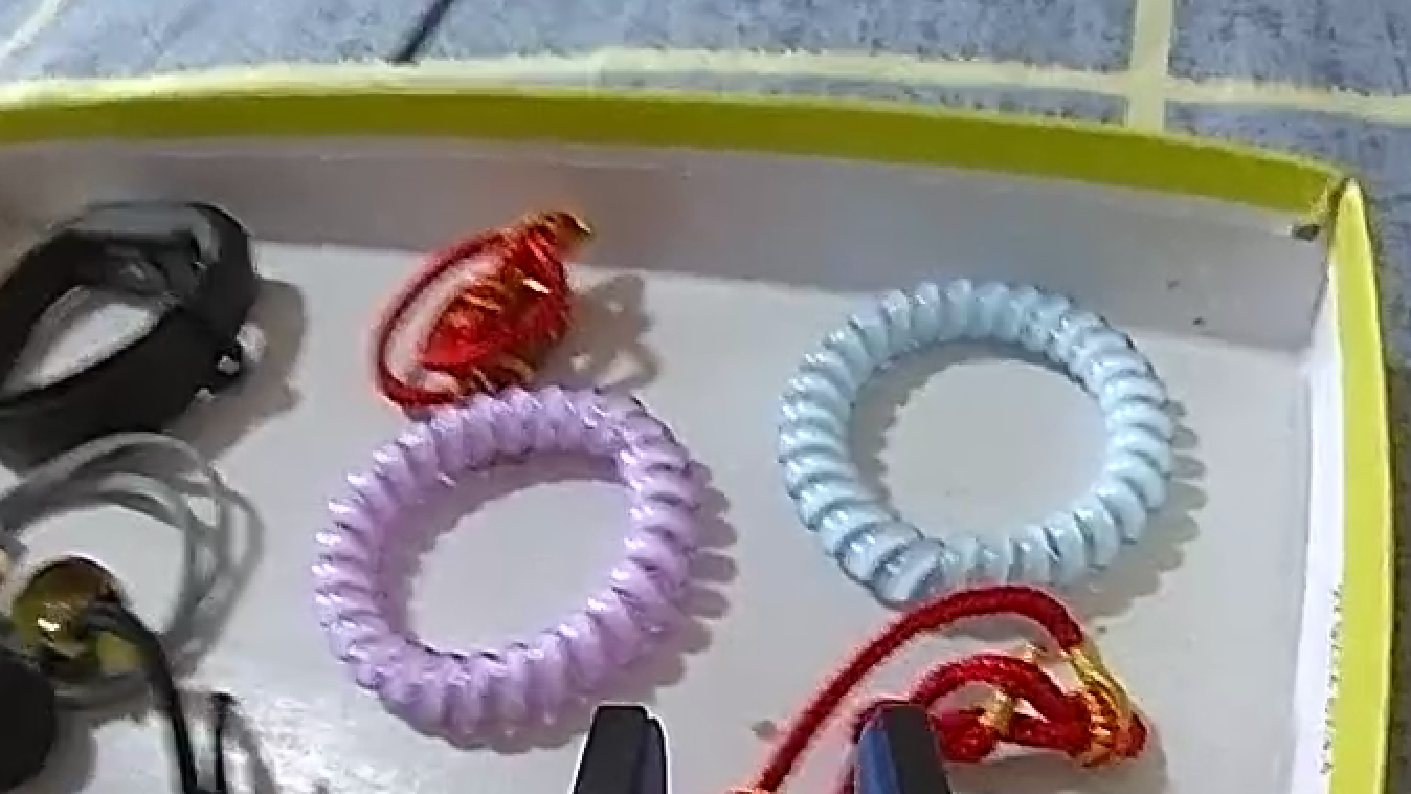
How wide must the gripper open to fit around the purple coil?
(1) 2.1 in
(2) 1.2 in
(3) 3.7 in
-> 1
Work out how far the purple coil is from the camera's viewpoint.
(1) 2.8 in
(2) 4.1 in
(3) 6.1 in
-> 3
